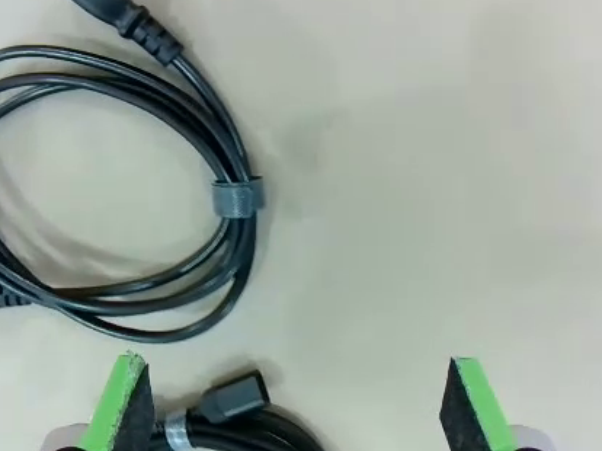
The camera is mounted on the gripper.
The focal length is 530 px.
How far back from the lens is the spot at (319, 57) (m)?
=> The depth is 0.219 m.
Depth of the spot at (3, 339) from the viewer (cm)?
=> Close to 25.3 cm.
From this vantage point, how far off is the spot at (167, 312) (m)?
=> About 0.245 m.
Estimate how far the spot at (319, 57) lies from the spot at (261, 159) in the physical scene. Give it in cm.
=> About 5.1 cm apart.
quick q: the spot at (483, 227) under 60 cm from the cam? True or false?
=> true
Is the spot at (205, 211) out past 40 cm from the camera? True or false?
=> false
